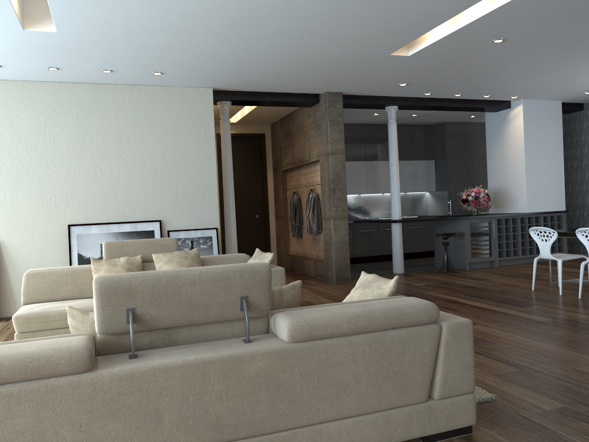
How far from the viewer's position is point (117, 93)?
22.6 feet

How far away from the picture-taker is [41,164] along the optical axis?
6565 mm

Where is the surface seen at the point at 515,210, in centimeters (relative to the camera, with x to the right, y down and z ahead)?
(413, -20, 955)

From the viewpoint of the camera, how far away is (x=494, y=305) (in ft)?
19.0

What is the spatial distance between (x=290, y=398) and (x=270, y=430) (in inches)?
6.2

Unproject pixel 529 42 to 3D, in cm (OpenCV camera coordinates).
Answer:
(273, -207, 593)

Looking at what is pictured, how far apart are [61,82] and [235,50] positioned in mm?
2549

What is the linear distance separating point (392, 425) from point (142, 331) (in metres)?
1.25

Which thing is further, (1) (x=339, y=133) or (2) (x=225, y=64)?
(1) (x=339, y=133)

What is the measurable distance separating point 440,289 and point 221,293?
5313mm

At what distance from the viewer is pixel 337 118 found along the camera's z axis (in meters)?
7.98

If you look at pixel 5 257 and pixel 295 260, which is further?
pixel 295 260

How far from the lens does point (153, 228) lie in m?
7.01

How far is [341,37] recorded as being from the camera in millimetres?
5419

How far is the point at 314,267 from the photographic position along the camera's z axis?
28.7ft

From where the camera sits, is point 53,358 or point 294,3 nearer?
point 53,358

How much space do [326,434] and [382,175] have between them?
9.38 m

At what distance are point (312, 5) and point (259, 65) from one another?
1869 mm

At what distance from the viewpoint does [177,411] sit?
6.83 feet

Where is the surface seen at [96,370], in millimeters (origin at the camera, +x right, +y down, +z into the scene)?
(-778, 590, 2009)

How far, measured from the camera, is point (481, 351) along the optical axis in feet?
13.2

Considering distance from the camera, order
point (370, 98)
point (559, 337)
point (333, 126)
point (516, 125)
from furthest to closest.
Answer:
point (516, 125) > point (370, 98) > point (333, 126) > point (559, 337)

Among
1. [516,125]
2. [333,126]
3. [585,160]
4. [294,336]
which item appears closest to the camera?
[294,336]
